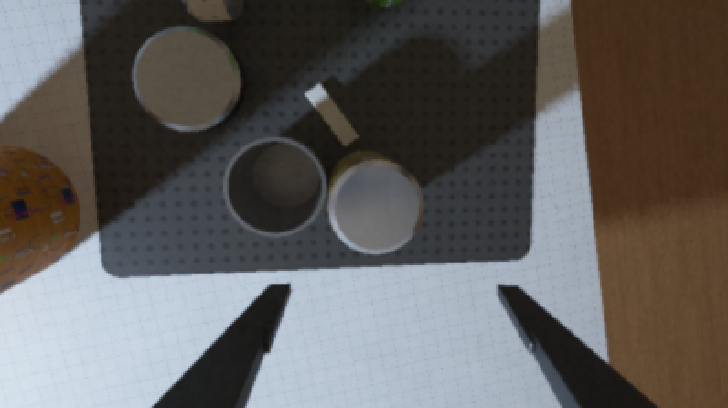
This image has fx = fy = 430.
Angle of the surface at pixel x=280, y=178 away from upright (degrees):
90°
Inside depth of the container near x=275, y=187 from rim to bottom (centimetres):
7.9 centimetres
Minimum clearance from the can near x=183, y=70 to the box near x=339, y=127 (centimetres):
5.2 centimetres
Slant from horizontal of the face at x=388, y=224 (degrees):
0°
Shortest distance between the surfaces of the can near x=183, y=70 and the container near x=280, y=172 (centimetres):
3.4 centimetres
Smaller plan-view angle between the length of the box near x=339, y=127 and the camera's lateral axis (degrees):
54°
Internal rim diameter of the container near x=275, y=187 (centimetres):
7.0 centimetres
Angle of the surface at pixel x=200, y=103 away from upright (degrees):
90°
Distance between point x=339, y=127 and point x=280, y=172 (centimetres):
6.9 centimetres
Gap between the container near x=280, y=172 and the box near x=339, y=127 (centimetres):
2.5 centimetres
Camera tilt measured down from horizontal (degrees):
79°
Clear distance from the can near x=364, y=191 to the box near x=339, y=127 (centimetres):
0.8 centimetres
